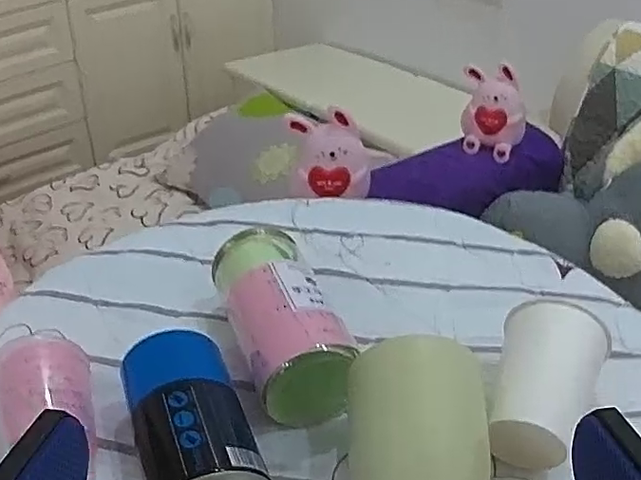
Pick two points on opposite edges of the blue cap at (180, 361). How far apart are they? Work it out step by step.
True size: about 6.1 cm
Endpoints: (121, 376), (221, 351)
Apparent size = sqrt((221 - 121)^2 + (376 - 351)^2) = 103 px
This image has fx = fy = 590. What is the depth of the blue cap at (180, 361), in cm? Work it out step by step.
Depth = focal length * true size / apparent size = 590 * 6.1 / 103 = 34.9 cm
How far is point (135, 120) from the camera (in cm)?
203.7
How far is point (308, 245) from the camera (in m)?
0.51
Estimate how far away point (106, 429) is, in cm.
34.3
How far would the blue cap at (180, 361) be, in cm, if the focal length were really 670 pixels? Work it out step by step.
Depth = focal length * true size / apparent size = 670 * 6.1 / 103 = 39.7 cm
